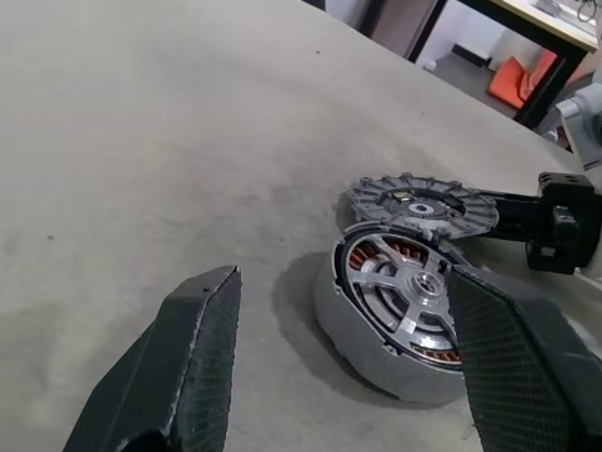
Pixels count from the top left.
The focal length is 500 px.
**Question:** Which is more close to camera, the spoked rotor located at column 417, row 292 or the spot at column 167, row 0?
**Answer:** Comparing how far the spoked rotor located at column 417, row 292 and the spot at column 167, row 0 are from the camera, the nearer is the spoked rotor located at column 417, row 292.

**Question:** Given the spot at column 560, row 180 and the spot at column 360, row 95, return the one farther from the camera.
**Answer:** Of the two, the spot at column 560, row 180 and the spot at column 360, row 95, the farther is the spot at column 360, row 95.

**Question:** From the camera's viewpoint, is the spot at column 352, row 88 closer in than the spot at column 128, row 70?
**Answer:** no

